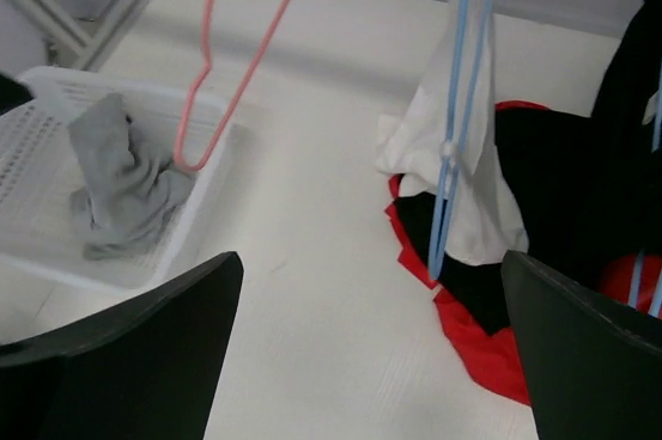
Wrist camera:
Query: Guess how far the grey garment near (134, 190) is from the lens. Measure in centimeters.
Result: 58.1 centimeters
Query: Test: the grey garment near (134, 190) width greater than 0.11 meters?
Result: Yes
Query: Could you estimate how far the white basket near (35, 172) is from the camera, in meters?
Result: 0.677 meters
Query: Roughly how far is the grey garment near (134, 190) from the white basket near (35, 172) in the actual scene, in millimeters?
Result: 221 millimeters
